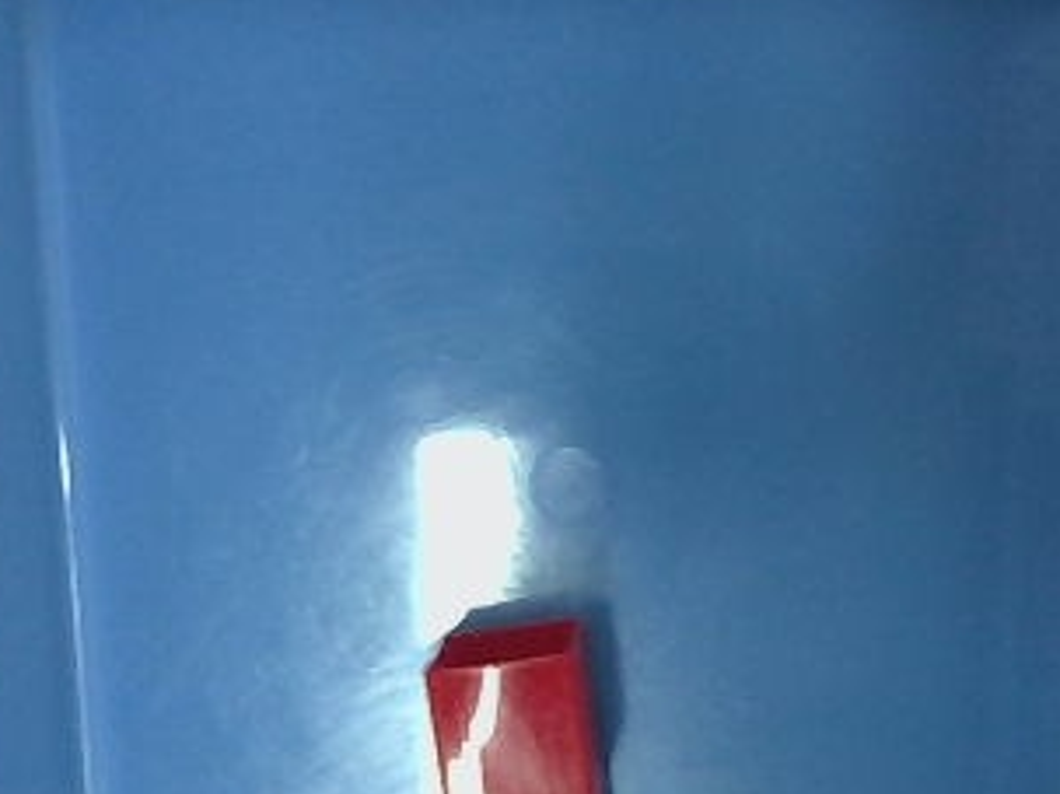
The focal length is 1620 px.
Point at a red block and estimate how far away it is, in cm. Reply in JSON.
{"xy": [519, 760], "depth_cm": 32.0}
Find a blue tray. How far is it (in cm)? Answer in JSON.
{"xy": [134, 271], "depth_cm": 33.0}
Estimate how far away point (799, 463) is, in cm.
33.5
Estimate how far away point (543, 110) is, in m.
0.322
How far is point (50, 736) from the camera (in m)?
0.342
